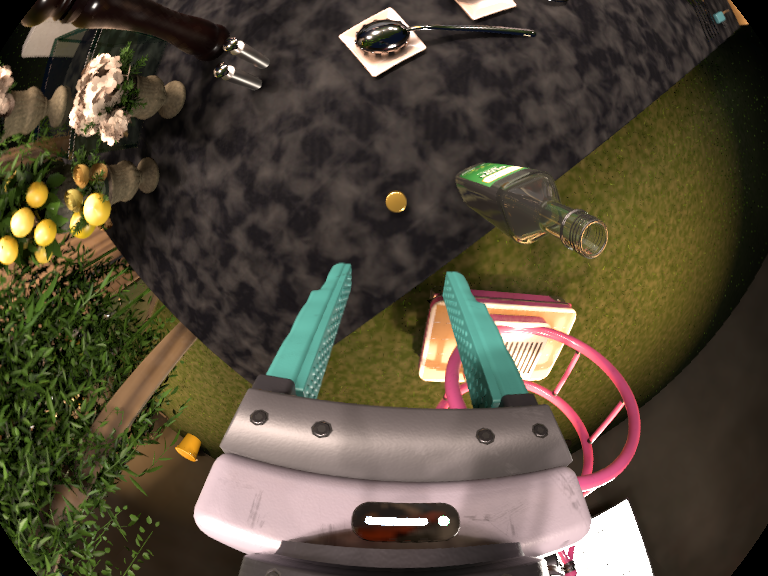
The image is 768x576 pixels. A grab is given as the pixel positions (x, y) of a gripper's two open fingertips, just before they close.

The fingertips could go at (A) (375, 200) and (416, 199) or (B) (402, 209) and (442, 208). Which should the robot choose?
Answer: A

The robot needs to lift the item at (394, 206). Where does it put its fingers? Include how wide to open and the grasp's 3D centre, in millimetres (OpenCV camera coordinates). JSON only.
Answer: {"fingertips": [[379, 200], [412, 200]], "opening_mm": 51, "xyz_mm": [19, -135, 405]}

